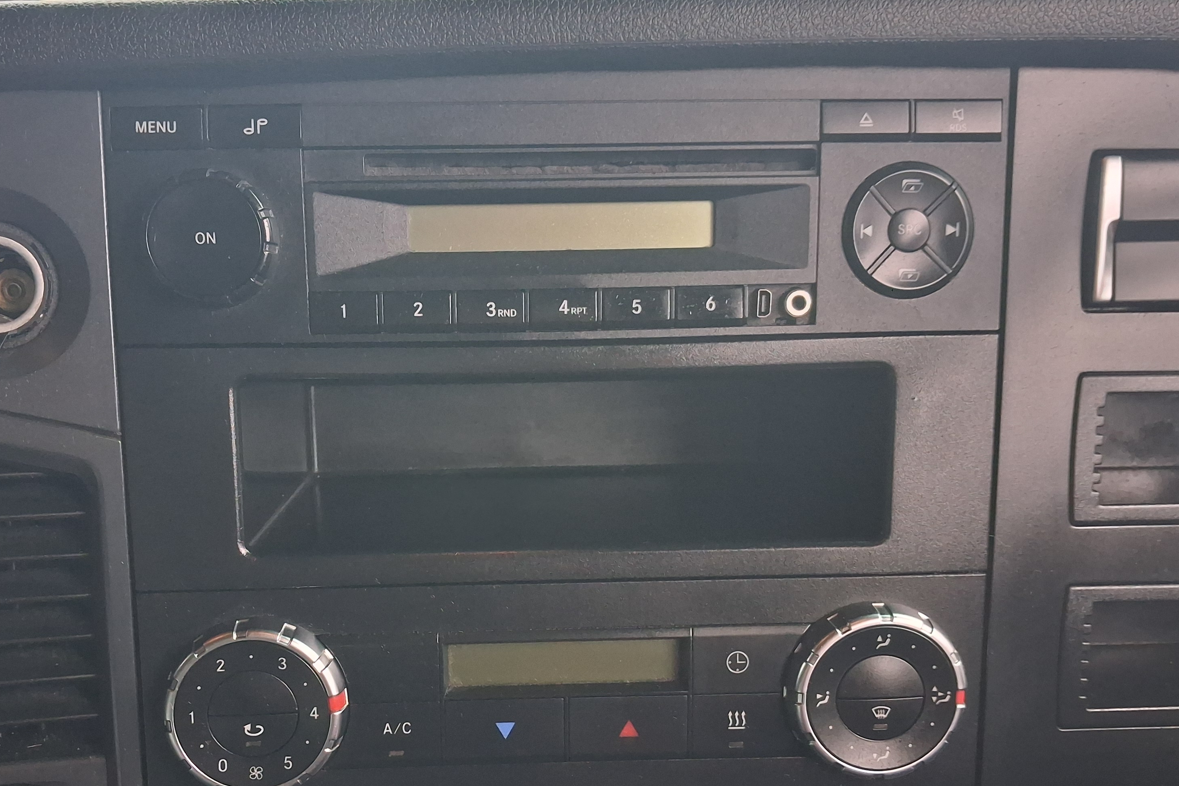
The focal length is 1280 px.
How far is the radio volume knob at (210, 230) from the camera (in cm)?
33.6
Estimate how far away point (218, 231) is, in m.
0.330
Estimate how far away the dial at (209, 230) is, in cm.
33.6
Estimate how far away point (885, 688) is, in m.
0.353
